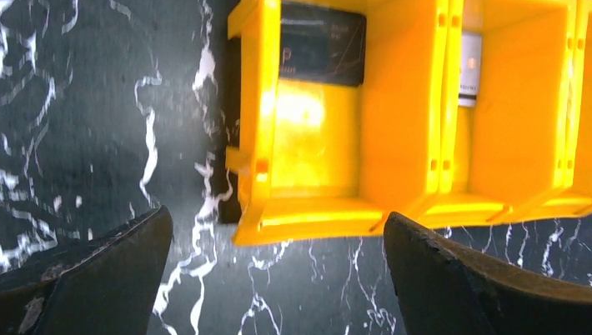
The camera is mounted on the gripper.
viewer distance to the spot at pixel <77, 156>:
219 millimeters
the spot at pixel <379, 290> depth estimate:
318 millimeters
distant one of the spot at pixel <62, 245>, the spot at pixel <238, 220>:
the spot at pixel <238, 220>
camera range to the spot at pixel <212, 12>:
245 millimeters
